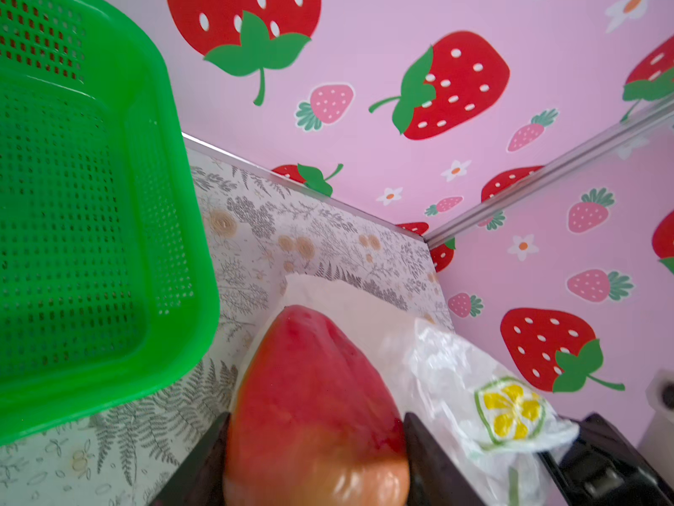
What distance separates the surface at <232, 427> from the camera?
3.1 inches
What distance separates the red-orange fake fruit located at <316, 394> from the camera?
3.1 inches
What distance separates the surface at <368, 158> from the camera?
22.3 inches
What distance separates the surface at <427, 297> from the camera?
28.1 inches
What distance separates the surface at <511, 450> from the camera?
9.3 inches
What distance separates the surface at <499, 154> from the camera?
25.1 inches
